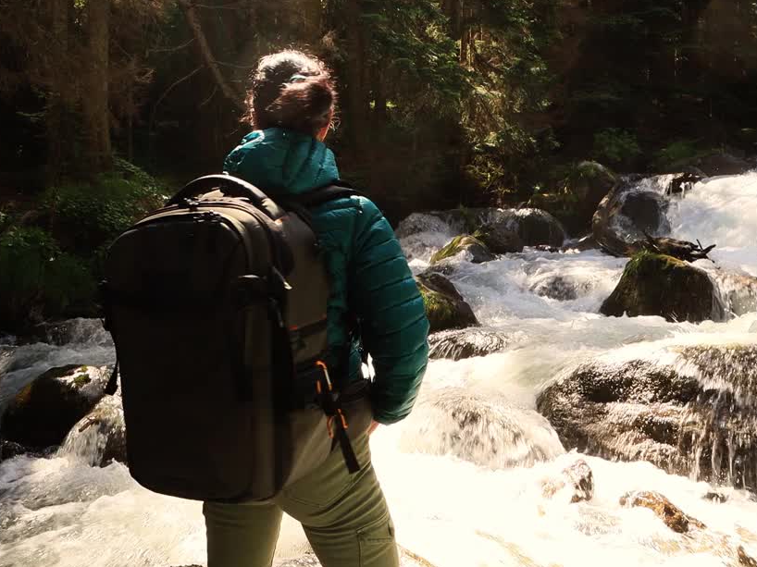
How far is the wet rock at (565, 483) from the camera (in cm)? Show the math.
Opposite edges: (542, 485), (594, 485)
Actual span ≈ 35.4 cm
Span in the image = 594 − 542 = 52 px
Focal length ≈ 720 px
Depth = focal length × actual span / span in the image = 720 × 35.4 / 52 = 490.2 cm
